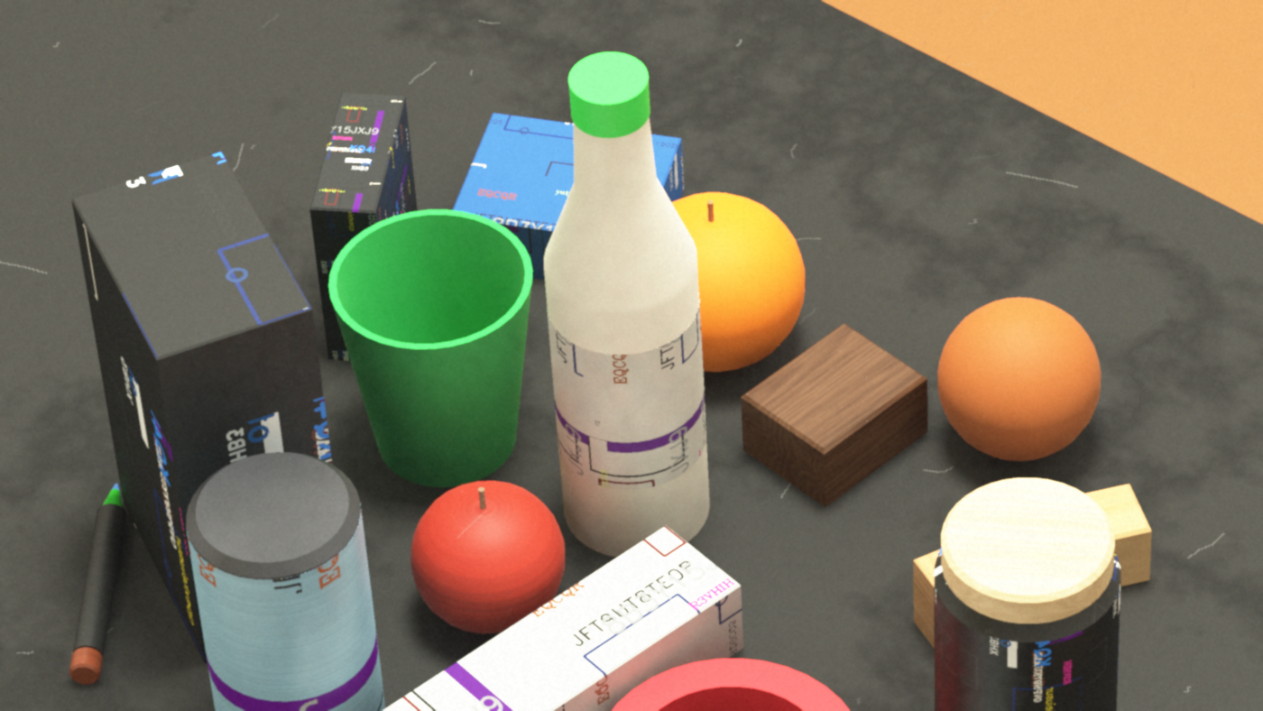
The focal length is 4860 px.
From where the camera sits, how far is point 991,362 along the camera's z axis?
76.99 inches

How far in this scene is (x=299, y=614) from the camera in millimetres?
1823

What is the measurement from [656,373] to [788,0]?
365mm

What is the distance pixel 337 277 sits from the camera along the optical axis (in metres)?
1.97

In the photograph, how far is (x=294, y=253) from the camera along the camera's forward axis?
211.0 centimetres

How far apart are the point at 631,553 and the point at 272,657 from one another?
0.16 m

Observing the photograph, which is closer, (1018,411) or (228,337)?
(228,337)

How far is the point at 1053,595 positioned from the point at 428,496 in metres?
0.35

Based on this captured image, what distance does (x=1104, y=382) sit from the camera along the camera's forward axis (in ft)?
6.66

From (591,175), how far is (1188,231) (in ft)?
1.17

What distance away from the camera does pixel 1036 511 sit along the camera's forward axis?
176.4cm

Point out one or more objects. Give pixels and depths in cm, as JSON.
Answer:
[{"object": "cup", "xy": [437, 340], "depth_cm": 202.5}, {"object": "jar", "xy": [1027, 602], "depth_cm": 173.4}]

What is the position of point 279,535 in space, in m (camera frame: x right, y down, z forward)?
(-0.132, 0.067, 1.817)

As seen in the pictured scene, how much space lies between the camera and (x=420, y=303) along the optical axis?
6.604 ft

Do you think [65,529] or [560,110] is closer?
[65,529]

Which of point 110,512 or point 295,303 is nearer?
point 295,303

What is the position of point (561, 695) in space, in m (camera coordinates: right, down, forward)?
(-0.027, 0.131, 1.866)

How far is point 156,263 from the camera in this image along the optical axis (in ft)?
6.09
